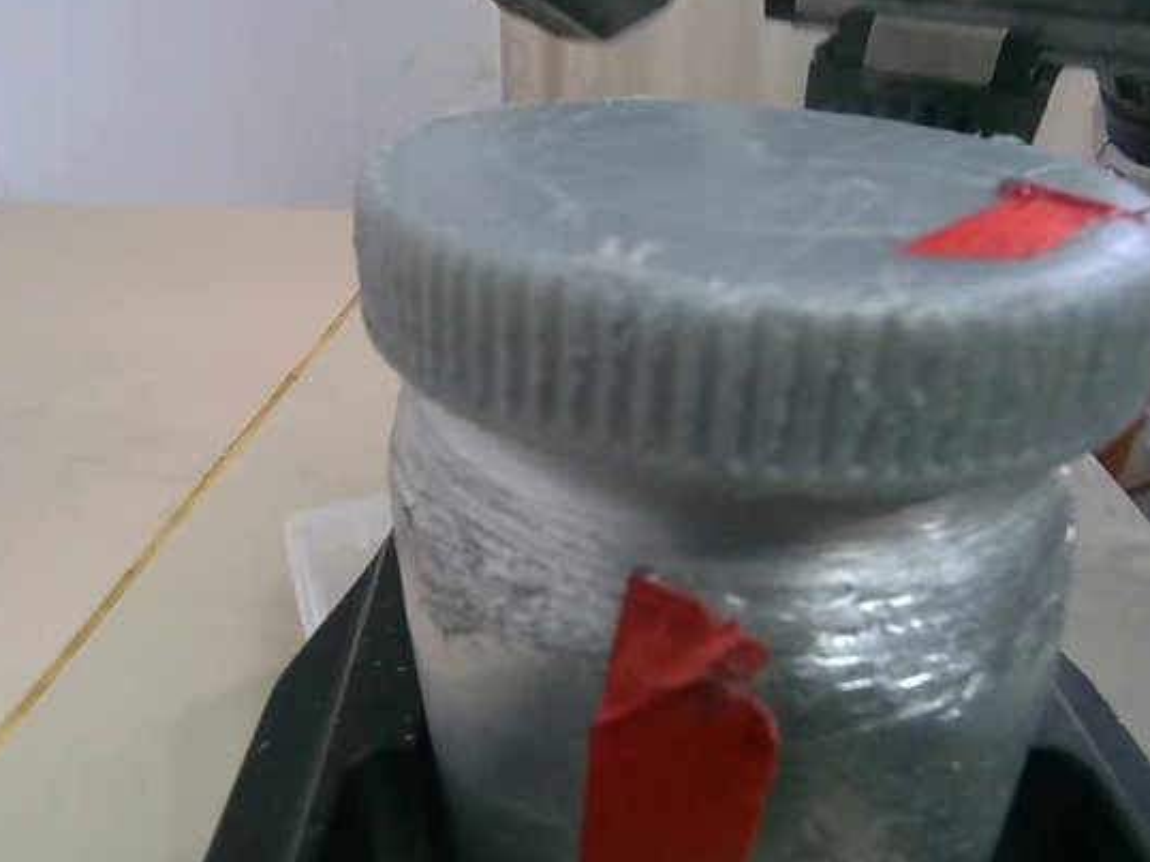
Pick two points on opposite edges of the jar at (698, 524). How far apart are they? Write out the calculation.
Physical size ≈ 4.8 cm
Edges: (394, 515), (1069, 535)
Size in pixels = √((1069 − 394)² + (535 − 515)²) = 675 px
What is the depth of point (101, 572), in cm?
28.1
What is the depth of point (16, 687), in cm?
23.9
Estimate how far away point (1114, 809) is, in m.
0.06
